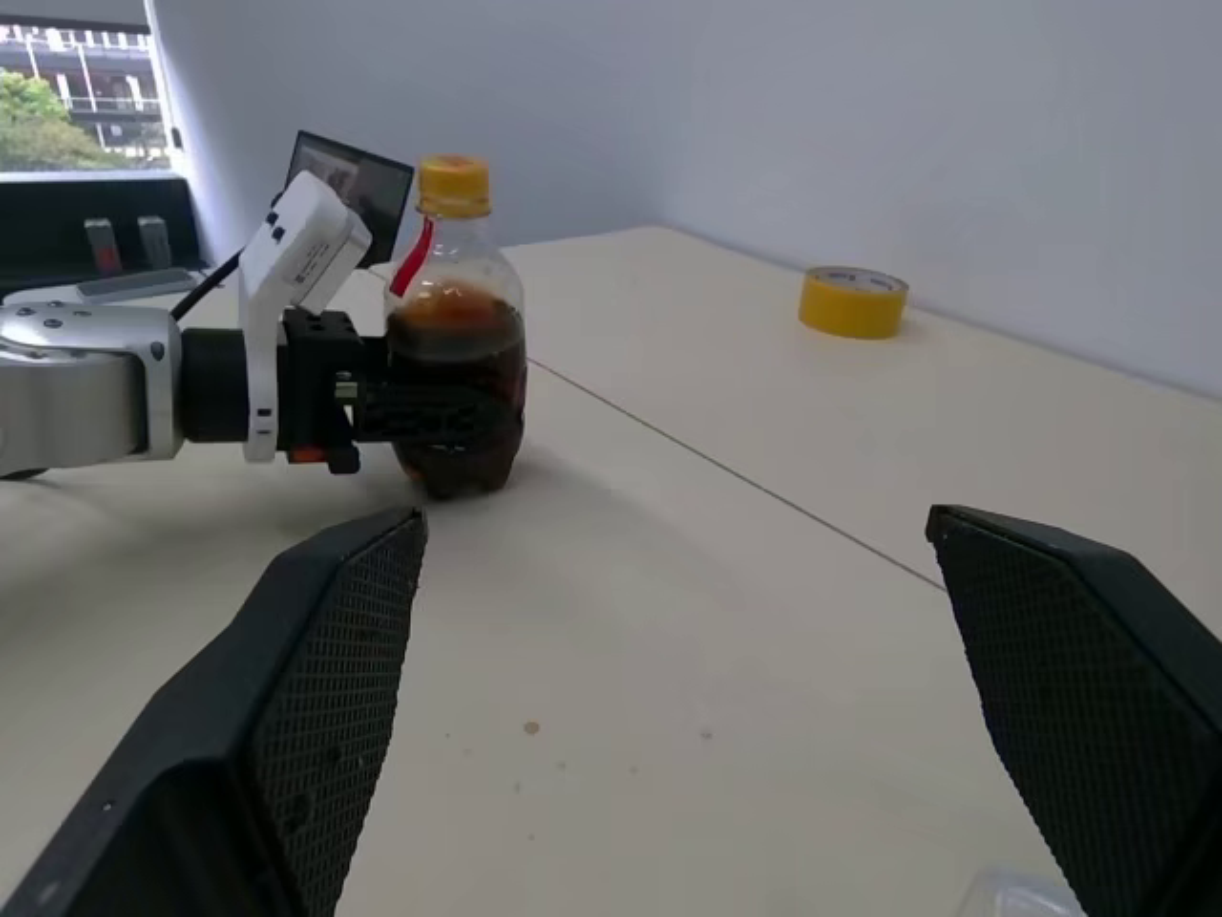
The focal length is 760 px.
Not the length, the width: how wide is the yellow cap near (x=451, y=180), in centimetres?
2.9
